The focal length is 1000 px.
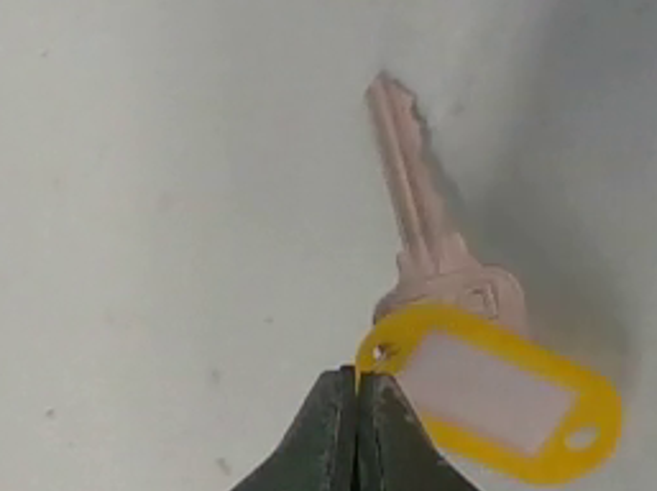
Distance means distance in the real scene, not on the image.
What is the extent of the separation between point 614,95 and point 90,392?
125 mm

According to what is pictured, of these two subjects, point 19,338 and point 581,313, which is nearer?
point 581,313

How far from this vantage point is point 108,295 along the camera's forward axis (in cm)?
20.7

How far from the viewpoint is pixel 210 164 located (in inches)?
7.50

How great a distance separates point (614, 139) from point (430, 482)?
0.09 meters

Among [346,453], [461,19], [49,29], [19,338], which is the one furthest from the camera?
[19,338]

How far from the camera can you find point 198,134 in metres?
0.19

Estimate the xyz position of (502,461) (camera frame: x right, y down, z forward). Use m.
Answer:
(0.032, 0.039, 0.180)

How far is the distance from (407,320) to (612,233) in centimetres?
3.8

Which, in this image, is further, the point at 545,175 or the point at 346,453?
the point at 545,175

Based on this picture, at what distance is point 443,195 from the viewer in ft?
0.58

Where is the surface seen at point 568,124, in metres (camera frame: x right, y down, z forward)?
(0.040, -0.020, 0.167)

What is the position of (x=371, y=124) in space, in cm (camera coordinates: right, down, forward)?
(0.8, -2.1, 17.8)

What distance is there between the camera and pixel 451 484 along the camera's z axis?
3.87 inches

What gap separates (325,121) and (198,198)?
1.21 inches

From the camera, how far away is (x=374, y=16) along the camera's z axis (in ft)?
0.56

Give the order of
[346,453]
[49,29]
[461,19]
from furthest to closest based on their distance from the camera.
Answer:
[49,29] → [461,19] → [346,453]

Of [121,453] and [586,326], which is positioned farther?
[121,453]

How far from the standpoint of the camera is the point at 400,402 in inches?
4.98

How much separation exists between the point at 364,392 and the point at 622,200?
2.49 inches

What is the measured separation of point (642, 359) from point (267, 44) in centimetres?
8.7

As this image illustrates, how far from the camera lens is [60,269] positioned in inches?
8.22

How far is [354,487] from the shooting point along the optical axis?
0.10 m
